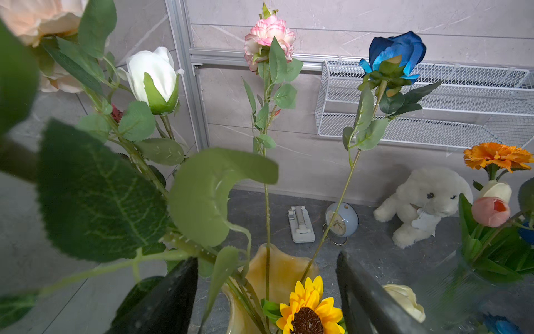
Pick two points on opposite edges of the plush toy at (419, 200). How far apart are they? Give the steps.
Actual size: about 14.0 cm
Opposite edges: (404, 183), (438, 221)
Size in pixels = sqrt((438 - 404)^2 + (221 - 183)^2) = 51 px
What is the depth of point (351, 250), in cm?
52.4
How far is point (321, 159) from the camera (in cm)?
61.6
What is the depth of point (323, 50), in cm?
45.1
